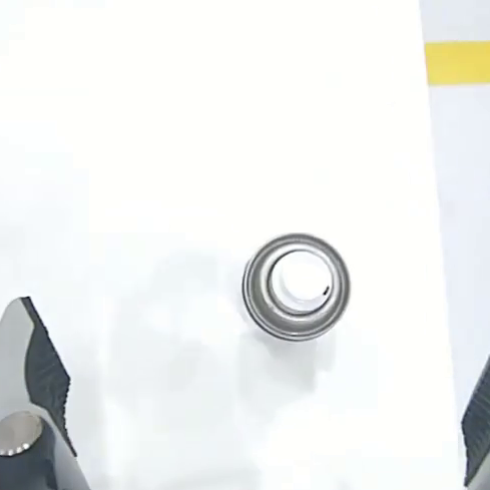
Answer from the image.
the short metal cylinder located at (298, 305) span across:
0.042m
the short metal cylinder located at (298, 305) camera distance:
0.185m
